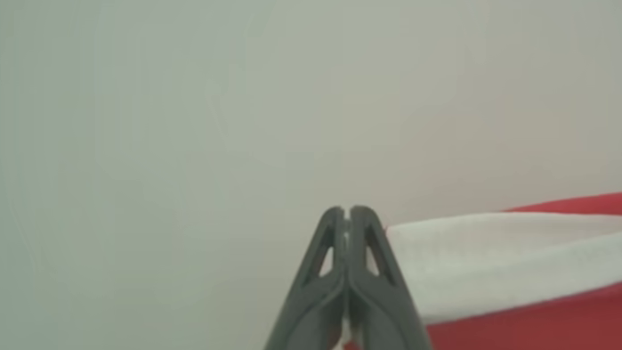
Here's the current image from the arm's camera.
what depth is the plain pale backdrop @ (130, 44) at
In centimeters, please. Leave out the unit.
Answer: 21.3
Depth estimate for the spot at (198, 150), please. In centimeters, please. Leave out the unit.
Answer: 23.4
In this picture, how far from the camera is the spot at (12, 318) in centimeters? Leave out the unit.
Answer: 24.2
